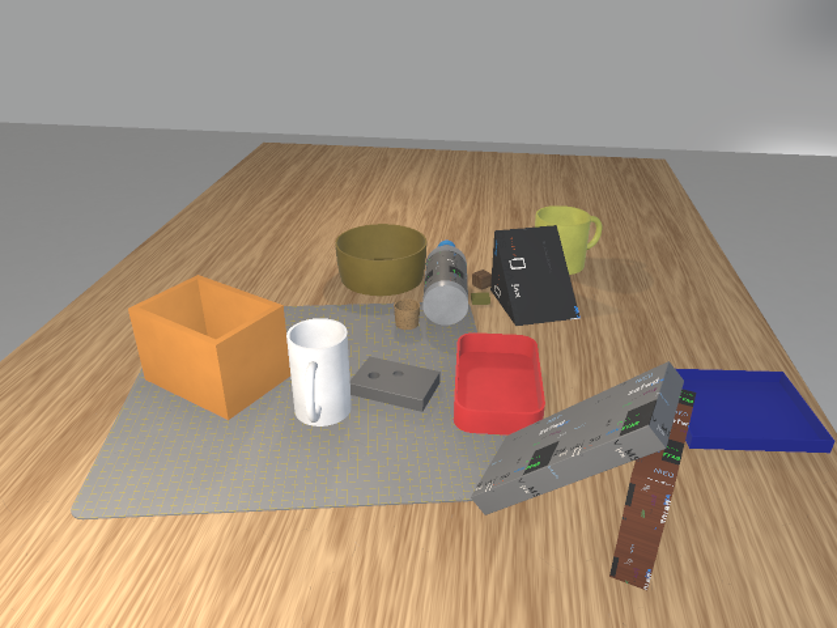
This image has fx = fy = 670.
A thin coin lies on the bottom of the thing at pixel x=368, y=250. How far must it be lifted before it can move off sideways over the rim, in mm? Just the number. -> 59
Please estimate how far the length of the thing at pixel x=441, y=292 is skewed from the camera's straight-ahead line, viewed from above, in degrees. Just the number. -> 2
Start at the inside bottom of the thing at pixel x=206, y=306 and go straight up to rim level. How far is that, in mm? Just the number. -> 92
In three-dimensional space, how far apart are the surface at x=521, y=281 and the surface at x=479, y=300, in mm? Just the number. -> 69
